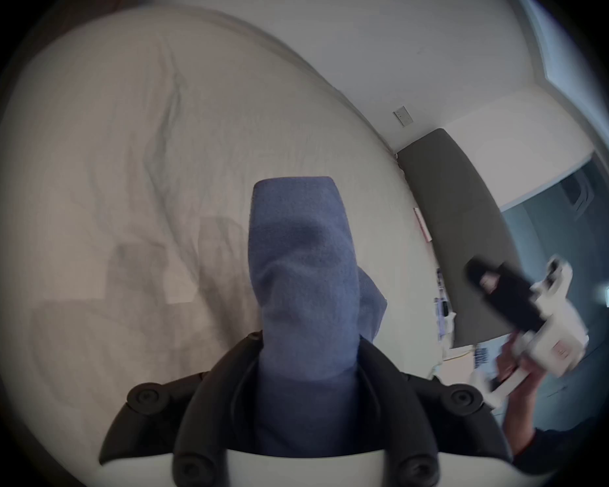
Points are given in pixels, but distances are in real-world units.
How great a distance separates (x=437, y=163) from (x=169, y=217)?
1.500 metres

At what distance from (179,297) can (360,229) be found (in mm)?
307

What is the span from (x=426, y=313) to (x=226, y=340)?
1.914 feet

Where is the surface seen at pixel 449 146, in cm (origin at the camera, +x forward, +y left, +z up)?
(96.3, -105.4, 71.4)

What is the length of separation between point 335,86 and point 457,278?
1386 mm

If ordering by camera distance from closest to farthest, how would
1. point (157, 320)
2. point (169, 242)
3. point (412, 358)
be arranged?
point (157, 320) < point (169, 242) < point (412, 358)

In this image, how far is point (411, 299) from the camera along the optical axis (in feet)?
1.363

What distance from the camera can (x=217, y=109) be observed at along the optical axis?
19.7 centimetres

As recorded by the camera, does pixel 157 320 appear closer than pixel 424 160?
Yes

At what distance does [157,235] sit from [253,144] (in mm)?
173

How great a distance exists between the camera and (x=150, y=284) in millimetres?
101

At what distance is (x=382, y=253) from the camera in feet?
1.234

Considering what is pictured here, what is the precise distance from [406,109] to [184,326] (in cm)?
162.1

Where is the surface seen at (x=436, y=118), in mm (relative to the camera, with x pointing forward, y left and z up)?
(1016, -1045, 1003)

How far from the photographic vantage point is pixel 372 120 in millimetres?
1142

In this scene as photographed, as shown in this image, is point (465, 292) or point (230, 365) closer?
point (230, 365)

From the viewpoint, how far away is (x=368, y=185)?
0.471 m

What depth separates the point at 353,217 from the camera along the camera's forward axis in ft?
1.108

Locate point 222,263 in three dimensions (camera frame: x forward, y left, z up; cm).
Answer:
(14.7, 6.9, -1.6)

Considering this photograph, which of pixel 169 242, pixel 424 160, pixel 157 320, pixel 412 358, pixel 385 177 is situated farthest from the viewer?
pixel 424 160

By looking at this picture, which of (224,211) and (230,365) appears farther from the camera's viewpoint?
(224,211)

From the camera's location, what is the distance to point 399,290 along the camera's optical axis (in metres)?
0.376

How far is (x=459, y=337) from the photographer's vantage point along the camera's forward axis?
679mm
